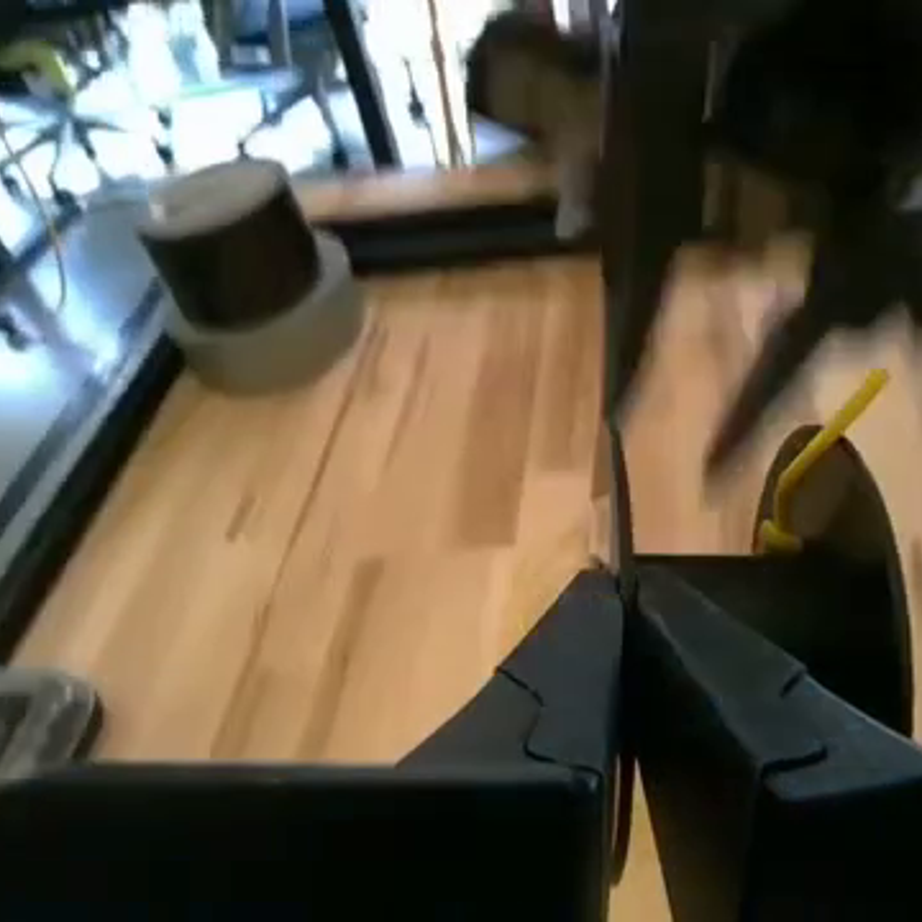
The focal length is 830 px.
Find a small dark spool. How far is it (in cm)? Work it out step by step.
Position in the image: (224, 229)
Endpoints: (197, 172), (265, 321)
Span in pixels = sqrt((265 - 197)^2 + (321 - 172)^2) = 164 px
Actual span ≈ 11.4 cm
Distance = focal length * actual span / span in pixels = 830 * 11.4 / 164 = 57.7 cm
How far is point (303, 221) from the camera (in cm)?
58.1
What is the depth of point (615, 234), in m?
0.229
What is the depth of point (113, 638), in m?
0.462
